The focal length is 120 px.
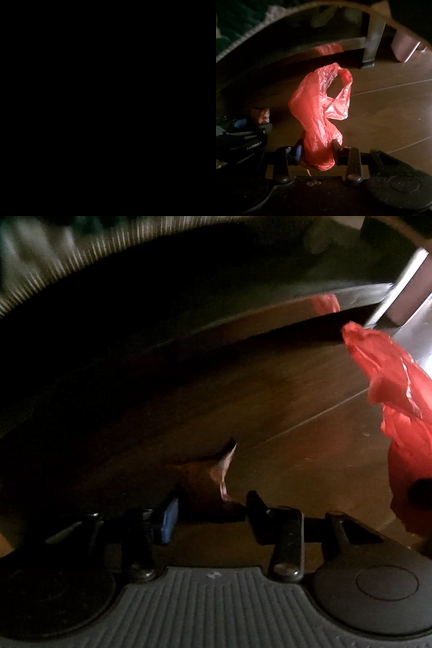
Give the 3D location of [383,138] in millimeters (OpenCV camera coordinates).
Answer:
(127, 63, 236)

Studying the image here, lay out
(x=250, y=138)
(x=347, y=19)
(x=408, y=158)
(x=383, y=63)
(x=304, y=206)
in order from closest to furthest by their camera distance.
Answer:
(x=304, y=206), (x=347, y=19), (x=250, y=138), (x=408, y=158), (x=383, y=63)

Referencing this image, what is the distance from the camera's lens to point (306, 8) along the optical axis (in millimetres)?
107

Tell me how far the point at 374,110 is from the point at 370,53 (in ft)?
0.39

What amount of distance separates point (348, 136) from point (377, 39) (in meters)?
0.20

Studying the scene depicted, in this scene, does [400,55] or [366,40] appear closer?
[366,40]

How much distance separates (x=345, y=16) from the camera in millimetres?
136

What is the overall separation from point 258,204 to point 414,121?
308 mm

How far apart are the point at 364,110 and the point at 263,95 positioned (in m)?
0.24

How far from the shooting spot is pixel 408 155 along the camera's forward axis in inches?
8.49

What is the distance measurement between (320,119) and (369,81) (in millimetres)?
190

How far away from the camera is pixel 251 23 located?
0.10 metres

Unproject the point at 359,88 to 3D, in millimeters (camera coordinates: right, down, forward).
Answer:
(79, -45, 267)

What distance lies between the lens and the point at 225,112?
293 mm

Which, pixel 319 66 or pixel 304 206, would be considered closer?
pixel 304 206

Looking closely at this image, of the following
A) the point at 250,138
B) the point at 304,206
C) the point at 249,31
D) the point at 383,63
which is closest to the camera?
the point at 304,206

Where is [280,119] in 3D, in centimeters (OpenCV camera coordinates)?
(-10.2, 2.6, 27.8)

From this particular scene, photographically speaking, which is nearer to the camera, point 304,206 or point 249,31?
point 304,206

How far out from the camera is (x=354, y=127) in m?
0.25

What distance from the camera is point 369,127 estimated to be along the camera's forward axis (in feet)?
0.81

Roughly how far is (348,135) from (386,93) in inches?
5.05

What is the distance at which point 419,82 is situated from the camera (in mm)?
243

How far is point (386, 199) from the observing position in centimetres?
3.6
